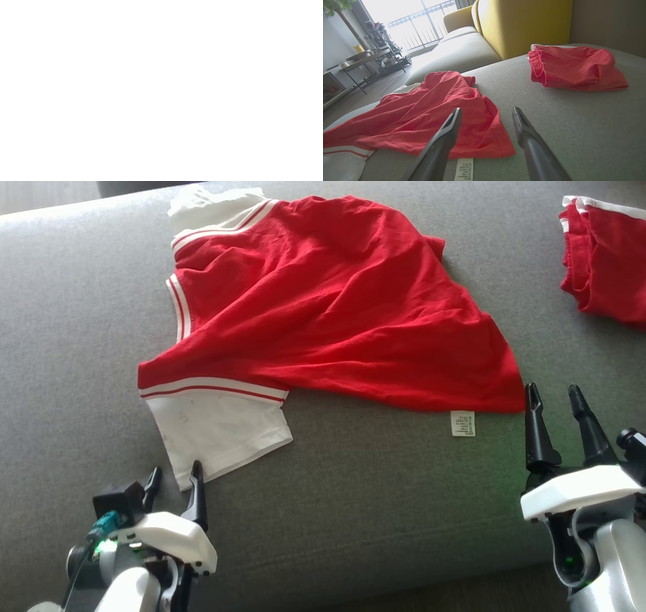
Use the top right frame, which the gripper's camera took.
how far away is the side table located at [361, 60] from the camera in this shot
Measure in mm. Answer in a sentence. In camera coordinates, the side table located at [361, 60] has a depth of 1812 mm.
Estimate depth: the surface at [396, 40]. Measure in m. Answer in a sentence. Looking through the camera, the surface at [396, 40] is about 3.048 m away.
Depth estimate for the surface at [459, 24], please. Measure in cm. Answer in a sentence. In camera coordinates, the surface at [459, 24] has a depth of 226.9 cm.
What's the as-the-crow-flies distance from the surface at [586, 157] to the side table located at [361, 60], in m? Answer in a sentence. The actual distance between the surface at [586, 157] and the side table located at [361, 60] is close to 2.642 m.
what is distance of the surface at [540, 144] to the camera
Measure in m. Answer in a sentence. The distance from the camera to the surface at [540, 144] is 0.066 m.
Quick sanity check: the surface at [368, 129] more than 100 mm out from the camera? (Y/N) Y.
